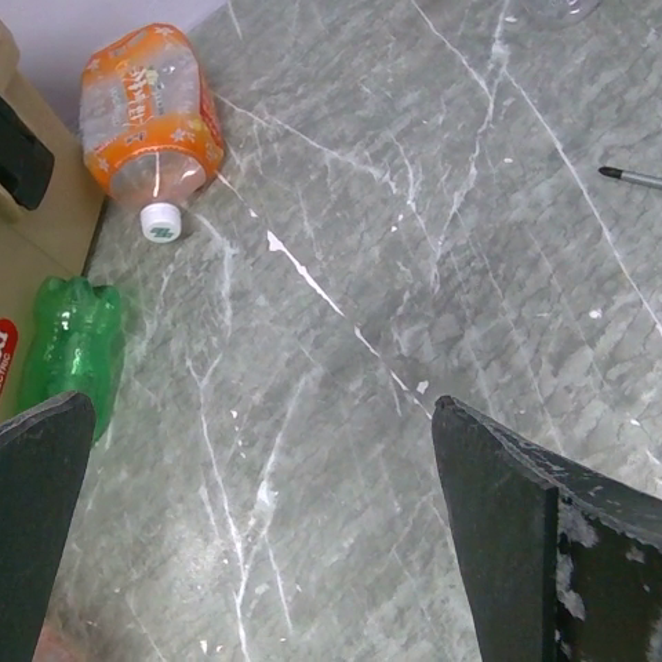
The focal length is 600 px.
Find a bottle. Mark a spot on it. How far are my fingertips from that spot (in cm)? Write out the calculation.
Where the fingertips would meet: pixel (260, 404), depth ≈ 14.9 cm
Bottle: pixel (151, 131), depth ≈ 45.7 cm
Ahead = object depth - fingertip depth = 45.7 - 14.9 = 30.8 cm
Right of the fingertips ≈ -9.7 cm
Down from the fingertips ≈ -17.4 cm
Total distance = √(ahead² + right² + down²) = √(30.8² + (-9.7)² + (-17.4)²) = 36.7 cm
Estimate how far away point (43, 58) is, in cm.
55.8
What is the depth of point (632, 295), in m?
0.355
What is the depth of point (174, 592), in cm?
37.4
